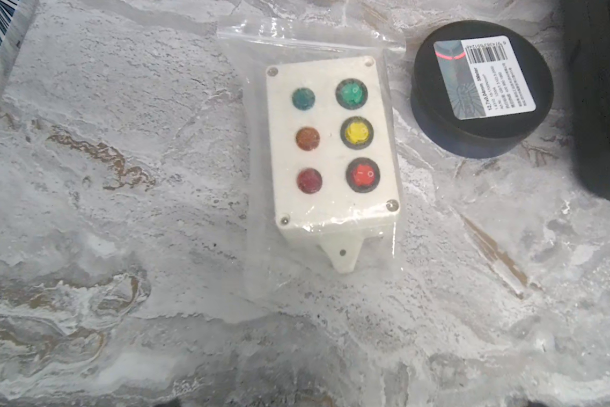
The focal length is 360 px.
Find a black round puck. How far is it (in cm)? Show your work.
Pixel: (482, 77)
Endpoints: (412, 80), (551, 101)
Apparent size = √((551 − 412)² + (101 − 80)²) = 141 px
Actual size ≈ 8.1 cm
Depth = focal length × actual size / apparent size = 360 × 8.1 / 141 = 20.7 cm
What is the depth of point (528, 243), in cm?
20.0
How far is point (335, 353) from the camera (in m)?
0.18
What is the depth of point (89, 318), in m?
0.18
